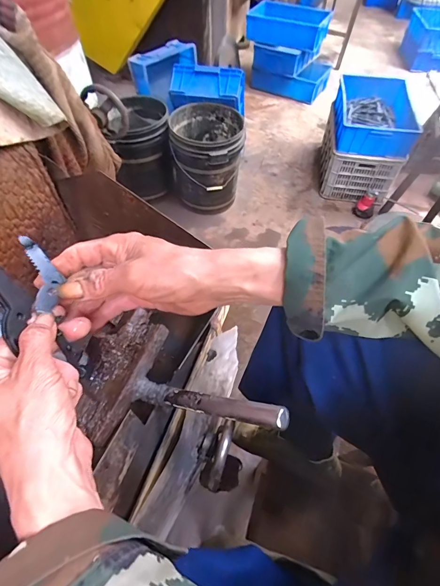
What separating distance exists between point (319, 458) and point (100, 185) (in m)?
0.584

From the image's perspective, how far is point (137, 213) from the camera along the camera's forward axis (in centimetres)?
47.0

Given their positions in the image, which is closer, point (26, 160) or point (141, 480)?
point (141, 480)

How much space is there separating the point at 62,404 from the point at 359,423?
0.305 m

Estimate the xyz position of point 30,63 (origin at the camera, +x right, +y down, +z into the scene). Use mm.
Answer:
(-264, -321, 460)

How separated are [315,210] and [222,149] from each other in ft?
2.252

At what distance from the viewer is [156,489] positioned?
1.348ft

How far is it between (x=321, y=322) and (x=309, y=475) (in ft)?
1.646

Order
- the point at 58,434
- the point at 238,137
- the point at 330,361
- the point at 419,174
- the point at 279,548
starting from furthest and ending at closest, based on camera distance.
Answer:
the point at 419,174
the point at 238,137
the point at 279,548
the point at 330,361
the point at 58,434

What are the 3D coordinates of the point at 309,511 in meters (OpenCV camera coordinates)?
(0.169, 0.412, 0.621)

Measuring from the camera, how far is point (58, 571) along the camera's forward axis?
0.547 ft

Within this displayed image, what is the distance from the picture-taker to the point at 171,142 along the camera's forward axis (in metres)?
1.579

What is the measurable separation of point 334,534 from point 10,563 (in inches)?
24.37

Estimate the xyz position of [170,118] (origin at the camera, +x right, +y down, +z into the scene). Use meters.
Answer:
(-0.267, -0.942, 1.774)

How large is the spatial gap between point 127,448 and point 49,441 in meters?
0.157

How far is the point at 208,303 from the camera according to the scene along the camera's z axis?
29.1 cm

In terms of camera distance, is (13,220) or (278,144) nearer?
(13,220)

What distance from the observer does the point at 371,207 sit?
6.009ft

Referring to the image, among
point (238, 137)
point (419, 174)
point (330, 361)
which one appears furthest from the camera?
point (419, 174)

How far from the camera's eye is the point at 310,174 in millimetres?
2190

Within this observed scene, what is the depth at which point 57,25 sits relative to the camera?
154.9cm

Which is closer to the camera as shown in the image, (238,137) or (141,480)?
(141,480)

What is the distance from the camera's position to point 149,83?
1838 millimetres
